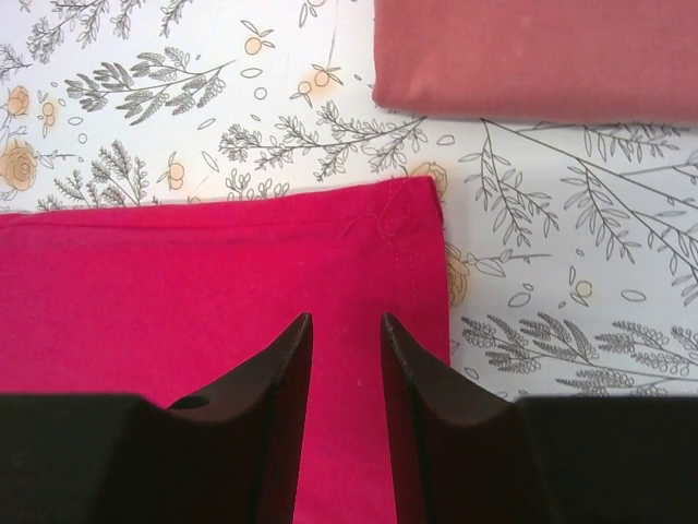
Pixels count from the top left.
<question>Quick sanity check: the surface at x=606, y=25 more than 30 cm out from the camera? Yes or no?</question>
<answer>No.</answer>
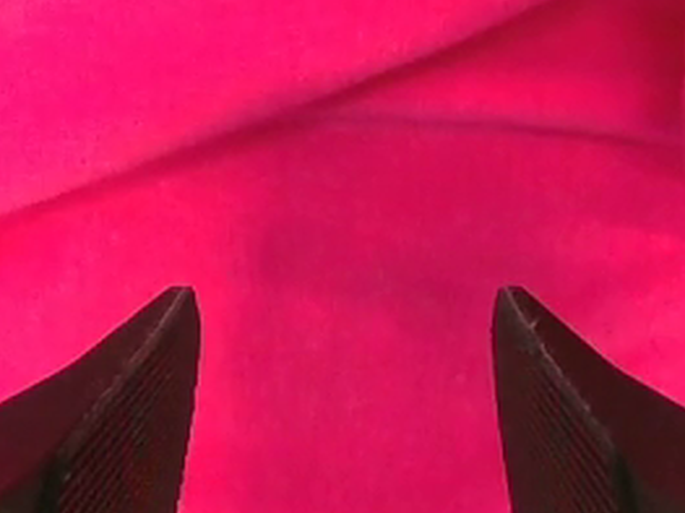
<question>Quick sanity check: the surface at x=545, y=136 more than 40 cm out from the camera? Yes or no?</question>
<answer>No.</answer>
